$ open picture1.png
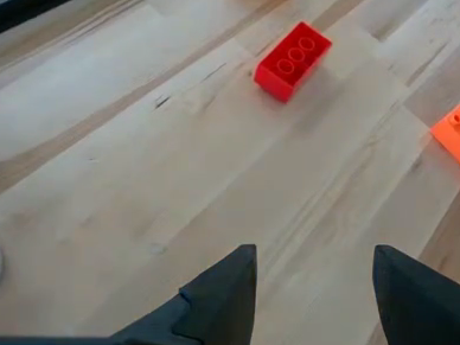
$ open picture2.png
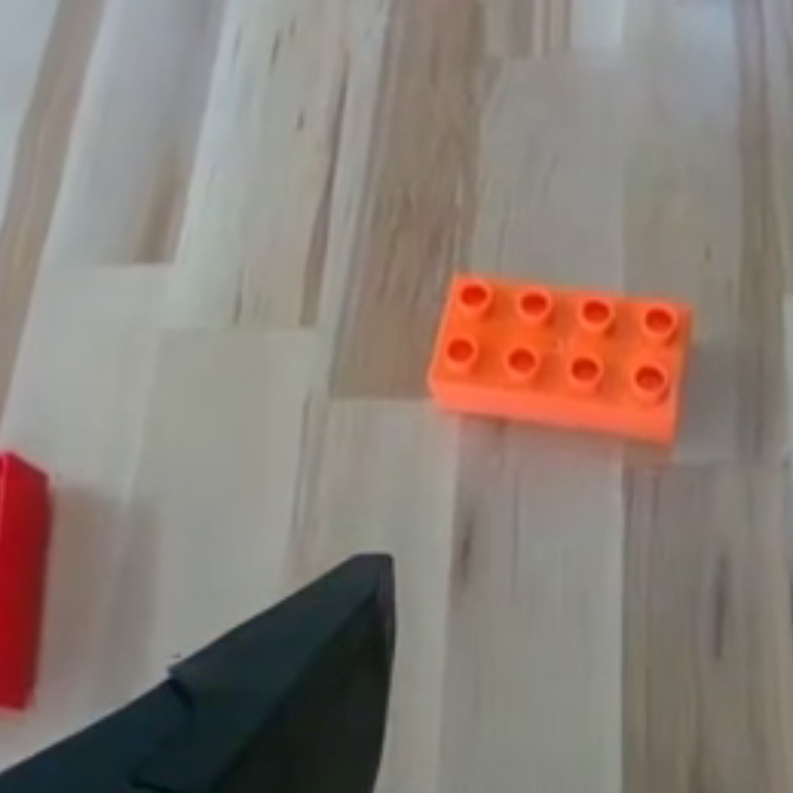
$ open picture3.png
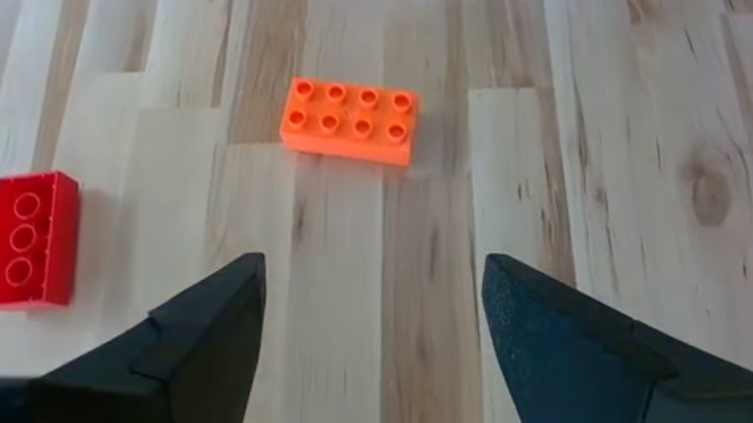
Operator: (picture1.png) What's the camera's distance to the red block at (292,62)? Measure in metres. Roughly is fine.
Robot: 0.29 metres.
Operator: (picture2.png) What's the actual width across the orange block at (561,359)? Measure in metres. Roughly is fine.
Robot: 0.03 metres.
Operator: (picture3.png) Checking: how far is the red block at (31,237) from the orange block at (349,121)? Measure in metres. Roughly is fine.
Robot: 0.16 metres.
